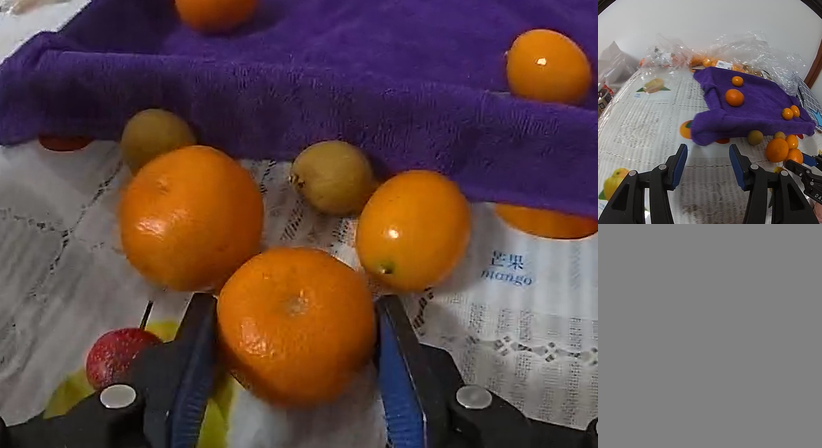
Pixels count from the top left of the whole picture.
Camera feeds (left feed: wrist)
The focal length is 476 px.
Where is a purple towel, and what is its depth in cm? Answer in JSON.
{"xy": [402, 26], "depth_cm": 21.9}
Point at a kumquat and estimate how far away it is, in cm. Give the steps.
Location: (411, 230)
Opposite edges: (413, 171), (413, 292)
Span in the image = 292 − 171 = 121 px
True span ≈ 3.3 cm
Depth = focal length × true span / span in the image = 476 × 3.3 / 121 = 13.0 cm
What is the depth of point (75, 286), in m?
0.148
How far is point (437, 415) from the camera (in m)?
0.073
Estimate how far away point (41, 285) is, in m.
0.149
